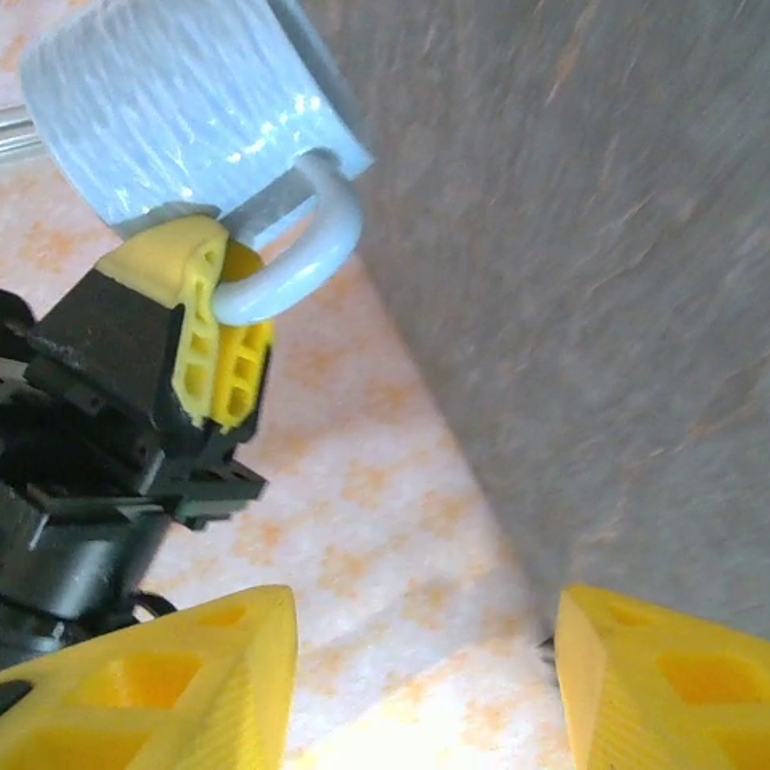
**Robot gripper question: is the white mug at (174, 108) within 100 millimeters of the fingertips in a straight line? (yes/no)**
No

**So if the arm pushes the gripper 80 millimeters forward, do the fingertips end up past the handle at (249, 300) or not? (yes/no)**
No

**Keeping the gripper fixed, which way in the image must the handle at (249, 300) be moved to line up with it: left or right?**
Right

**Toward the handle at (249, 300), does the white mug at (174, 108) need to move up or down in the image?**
Down

